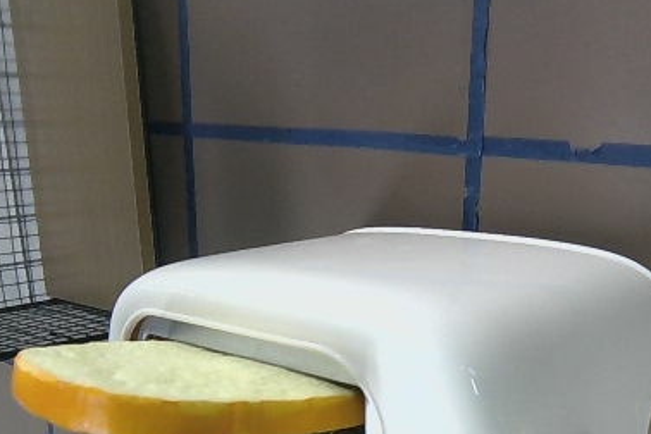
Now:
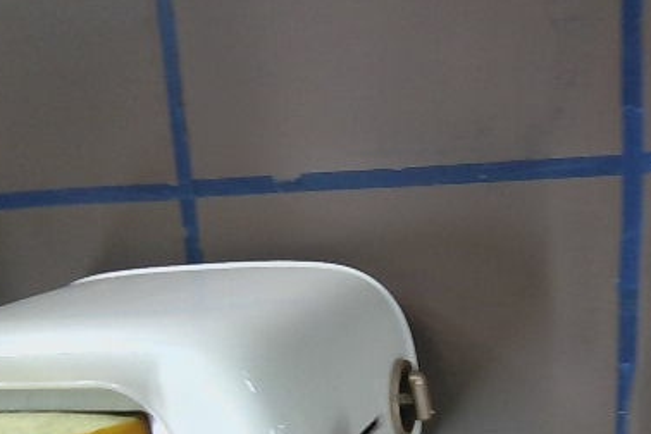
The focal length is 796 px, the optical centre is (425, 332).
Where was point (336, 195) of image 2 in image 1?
[638, 173]
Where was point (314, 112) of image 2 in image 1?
[630, 72]
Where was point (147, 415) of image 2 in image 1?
[362, 393]
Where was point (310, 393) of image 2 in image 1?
[549, 408]
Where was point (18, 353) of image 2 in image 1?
[255, 299]
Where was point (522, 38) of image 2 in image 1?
out of view
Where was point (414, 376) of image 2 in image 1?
out of view
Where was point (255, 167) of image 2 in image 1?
[551, 131]
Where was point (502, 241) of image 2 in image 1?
out of view
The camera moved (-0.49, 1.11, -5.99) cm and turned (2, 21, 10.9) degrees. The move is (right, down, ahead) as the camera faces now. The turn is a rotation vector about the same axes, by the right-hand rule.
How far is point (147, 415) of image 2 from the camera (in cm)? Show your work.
Same point in image 1: (362, 393)
Lens distortion: small
With the camera's turn undone = (362, 393) rotated by (-2, -21, -10.9) degrees = (64, 471)
Disparity in x = 64 - 147 = -83 px
Pixels from centre = 64 - 425 = -361 px
Depth = (focal length * move right - pixels from centre * move ahead) / disparity = (796 * (-0.49) - (-361) * (-5.99)) / (-83) = (-390.04 - 2162.39) / (-83) = -2552.43 / (-83) = 30.8 cm
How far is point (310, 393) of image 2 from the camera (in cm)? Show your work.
Same point in image 1: (549, 408)
Lens distortion: small
With the camera's turn undone = (549, 408) rotated by (-2, -21, -10.9) degrees = (271, 440)
Disparity in y = 440 - 393 = 47 px
Pixels from centre = 440 - 332 = 108 px
Depth = (focal length * move down - pixels from centre * move ahead) / disparity = (796 * 1.11 - 108 * (-5.99)) / 47 = (883.56 - (-646.92)) / 47 = 1530.48 / 47 = 32.6 cm
